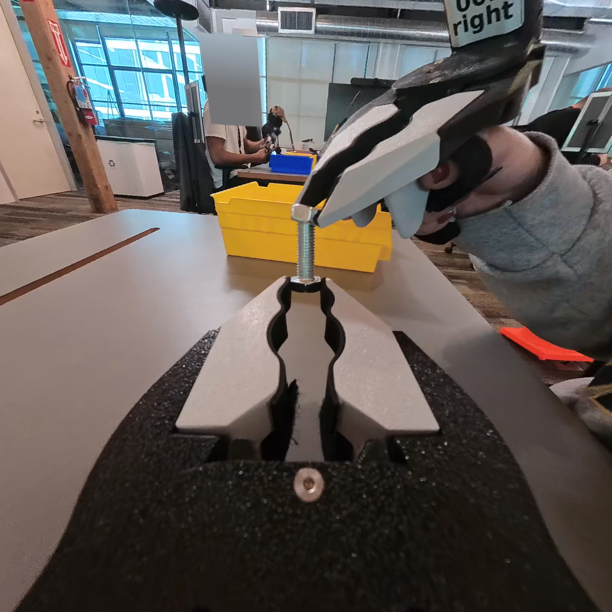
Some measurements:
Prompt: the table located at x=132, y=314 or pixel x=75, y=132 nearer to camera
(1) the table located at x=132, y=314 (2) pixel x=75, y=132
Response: 1

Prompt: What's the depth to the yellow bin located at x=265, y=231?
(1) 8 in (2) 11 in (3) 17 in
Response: 3

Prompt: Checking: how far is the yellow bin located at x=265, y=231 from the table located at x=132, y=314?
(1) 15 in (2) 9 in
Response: 2

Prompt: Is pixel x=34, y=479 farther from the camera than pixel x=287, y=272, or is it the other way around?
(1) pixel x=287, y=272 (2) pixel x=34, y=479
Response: 1

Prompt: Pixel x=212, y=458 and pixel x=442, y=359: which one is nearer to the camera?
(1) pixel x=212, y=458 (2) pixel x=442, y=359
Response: 1

